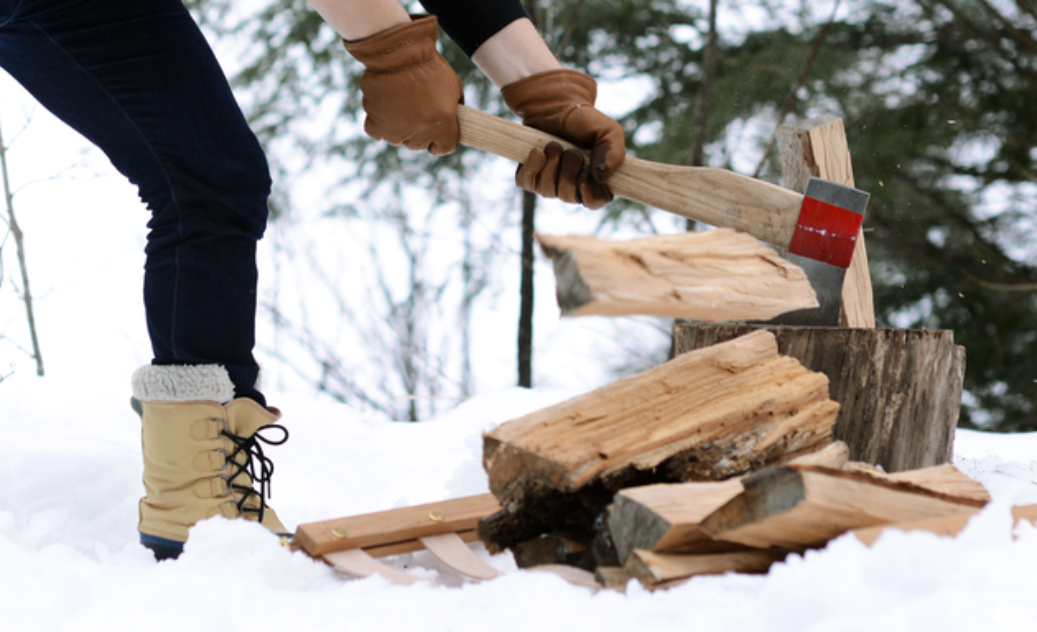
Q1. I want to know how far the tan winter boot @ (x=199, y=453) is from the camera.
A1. 1.23 metres.

